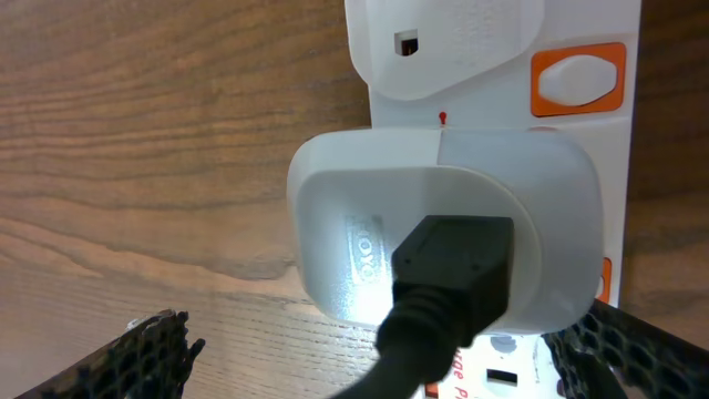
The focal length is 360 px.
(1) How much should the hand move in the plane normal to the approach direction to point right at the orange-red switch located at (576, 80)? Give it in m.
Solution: right: 0.054 and up: 0.061
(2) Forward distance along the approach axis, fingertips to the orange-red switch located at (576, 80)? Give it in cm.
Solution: 1.7
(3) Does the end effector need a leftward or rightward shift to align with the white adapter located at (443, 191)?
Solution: right
